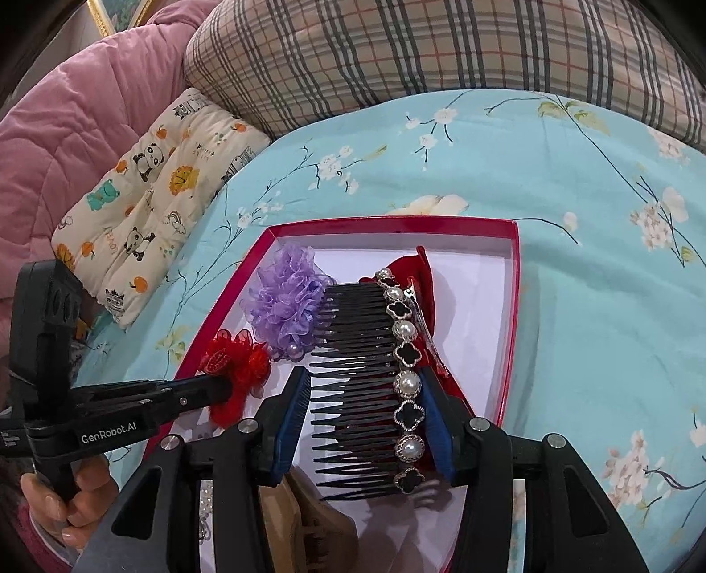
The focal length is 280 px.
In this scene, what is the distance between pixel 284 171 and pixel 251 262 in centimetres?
16.3

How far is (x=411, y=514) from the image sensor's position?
94mm

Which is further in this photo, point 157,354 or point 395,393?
point 157,354

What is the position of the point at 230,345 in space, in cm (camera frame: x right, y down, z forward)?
(-8.7, 4.1, 17.8)

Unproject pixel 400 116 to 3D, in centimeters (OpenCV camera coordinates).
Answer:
(5.4, -20.0, 27.3)

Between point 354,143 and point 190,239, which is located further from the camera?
point 190,239

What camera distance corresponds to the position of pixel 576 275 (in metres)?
0.133

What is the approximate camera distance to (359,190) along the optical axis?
250 mm

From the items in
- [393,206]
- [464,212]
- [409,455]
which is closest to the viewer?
[409,455]

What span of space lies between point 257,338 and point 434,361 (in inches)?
5.18

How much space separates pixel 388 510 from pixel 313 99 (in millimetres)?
485

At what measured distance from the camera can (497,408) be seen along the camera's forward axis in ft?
0.341

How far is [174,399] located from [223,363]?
0.158ft

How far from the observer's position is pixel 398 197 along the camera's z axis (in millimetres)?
226

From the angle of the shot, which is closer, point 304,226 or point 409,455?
point 409,455

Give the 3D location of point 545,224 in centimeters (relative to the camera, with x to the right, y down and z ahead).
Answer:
(13.5, -4.6, 15.6)

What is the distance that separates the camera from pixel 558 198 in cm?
15.6

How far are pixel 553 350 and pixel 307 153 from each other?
341 millimetres

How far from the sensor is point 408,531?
89mm

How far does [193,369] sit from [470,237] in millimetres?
229

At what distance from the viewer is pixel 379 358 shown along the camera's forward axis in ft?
0.392

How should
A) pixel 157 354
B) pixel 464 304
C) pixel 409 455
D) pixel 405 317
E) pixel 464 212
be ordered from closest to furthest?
pixel 409 455 < pixel 405 317 < pixel 464 304 < pixel 464 212 < pixel 157 354

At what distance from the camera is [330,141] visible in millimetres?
319
